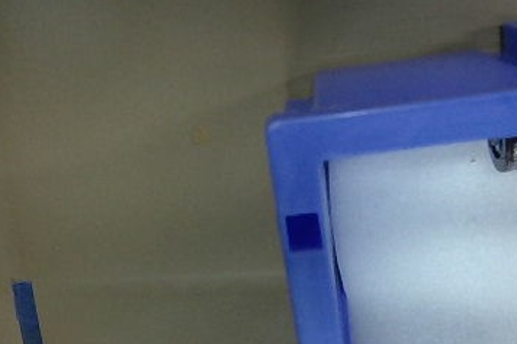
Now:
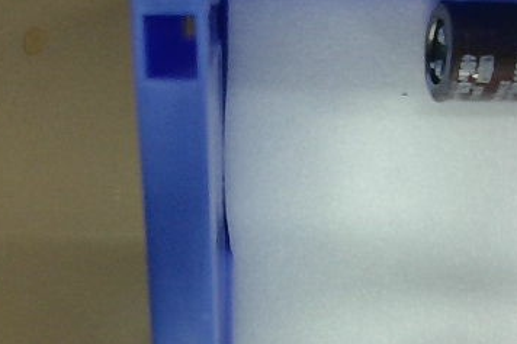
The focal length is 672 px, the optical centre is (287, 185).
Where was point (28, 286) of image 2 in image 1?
[199, 315]
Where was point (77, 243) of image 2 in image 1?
[235, 282]
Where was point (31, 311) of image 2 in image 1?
[201, 333]
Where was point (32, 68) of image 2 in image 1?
[197, 154]
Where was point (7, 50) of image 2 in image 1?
[179, 141]
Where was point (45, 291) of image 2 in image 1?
[212, 318]
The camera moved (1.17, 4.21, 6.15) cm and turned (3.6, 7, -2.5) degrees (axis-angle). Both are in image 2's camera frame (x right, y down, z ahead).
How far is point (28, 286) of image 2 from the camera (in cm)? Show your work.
Match in image 1: (199, 315)
Lens distortion: small
Corrected for the turn = (199, 315) rotated by (-3.6, -7, 2.5) degrees = (105, 357)
Parallax in x = 105 - 28 = 77 px
Pixels from centre = 105 - 287 = -182 px
Depth = (focal length · move right - pixels from centre · move ahead) / parallax = (672 · 1.17 - (-182) · 6.15) / 77 = (786.24 - (-1119.3)) / 77 = 1905.54 / 77 = 24.7 cm
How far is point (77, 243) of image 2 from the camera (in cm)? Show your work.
Match in image 1: (235, 282)
Lens distortion: small
Corrected for the turn = (235, 282) rotated by (-3.6, -7, 2.5) degrees = (145, 323)
Parallax in y = 323 - 243 = 80 px
Pixels from centre = 323 - 185 = 138 px
Depth = (focal length · move down - pixels from centre · move ahead) / parallax = (672 · 4.21 - 138 · 6.15) / 80 = (2829.12 - 848.7) / 80 = 1980.42 / 80 = 24.8 cm
